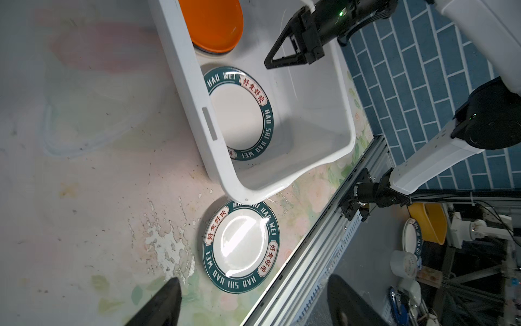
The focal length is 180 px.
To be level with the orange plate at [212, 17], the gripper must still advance 39.3 cm.
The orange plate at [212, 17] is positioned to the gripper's left.
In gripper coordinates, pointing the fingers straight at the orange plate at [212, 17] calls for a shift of 7.4 cm to the left and 19.1 cm up.
